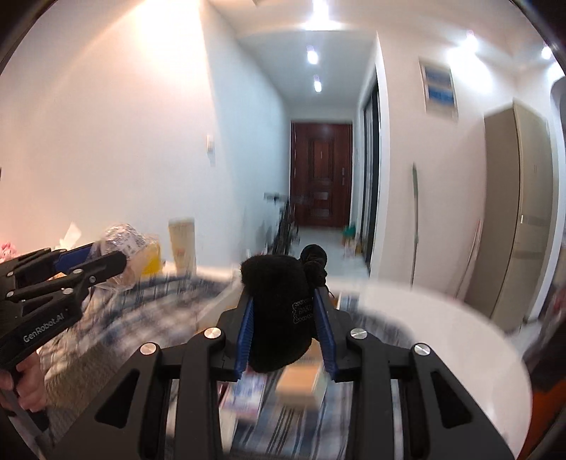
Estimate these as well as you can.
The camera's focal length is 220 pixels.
Query: Check which of the soft black pouch located at column 279, row 311 and the white table located at column 442, row 340 is farther from the camera.
Options: the white table | the soft black pouch
Result: the white table
Query: From the viewpoint of this shot, is the spot at pixel column 258, row 223 under 2000mm away?
Options: No | Yes
Result: No
Query: need distance the soft black pouch located at column 279, row 311 to the white table located at column 442, row 340
Options: 837mm | 431mm
Result: 431mm
